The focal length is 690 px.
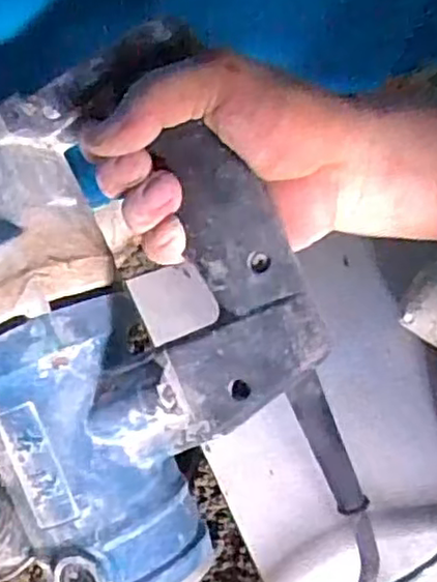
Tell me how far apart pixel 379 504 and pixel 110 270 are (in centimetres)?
33.5

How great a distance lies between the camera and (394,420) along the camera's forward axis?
59.9 centimetres

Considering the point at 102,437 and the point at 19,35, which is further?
the point at 19,35

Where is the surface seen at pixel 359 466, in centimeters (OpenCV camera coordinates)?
(11.3, 14.1, 57.3)

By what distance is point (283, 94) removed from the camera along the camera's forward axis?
282mm

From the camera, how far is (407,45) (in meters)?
0.523

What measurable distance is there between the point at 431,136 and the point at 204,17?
16.7 centimetres

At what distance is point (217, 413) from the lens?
1.001 feet

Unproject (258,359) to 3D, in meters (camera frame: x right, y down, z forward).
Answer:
(0.017, 0.029, 0.296)

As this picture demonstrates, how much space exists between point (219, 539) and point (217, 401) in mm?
278

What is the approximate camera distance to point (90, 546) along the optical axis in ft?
1.005

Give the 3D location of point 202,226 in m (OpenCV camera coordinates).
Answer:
(-0.007, -0.029, 0.299)

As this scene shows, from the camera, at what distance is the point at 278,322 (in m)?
0.292

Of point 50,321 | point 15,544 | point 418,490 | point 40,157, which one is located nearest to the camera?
point 50,321

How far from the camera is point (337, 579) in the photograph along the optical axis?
54.1 cm

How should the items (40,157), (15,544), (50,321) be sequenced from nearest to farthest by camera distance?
(50,321) < (40,157) < (15,544)

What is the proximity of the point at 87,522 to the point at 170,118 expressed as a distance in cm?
18.1

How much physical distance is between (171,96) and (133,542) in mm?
196

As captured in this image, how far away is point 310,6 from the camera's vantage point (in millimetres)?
439

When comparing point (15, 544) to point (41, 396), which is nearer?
point (41, 396)

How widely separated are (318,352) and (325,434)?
0.040 meters

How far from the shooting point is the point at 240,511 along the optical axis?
1.787 feet

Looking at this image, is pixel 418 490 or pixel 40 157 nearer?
pixel 40 157
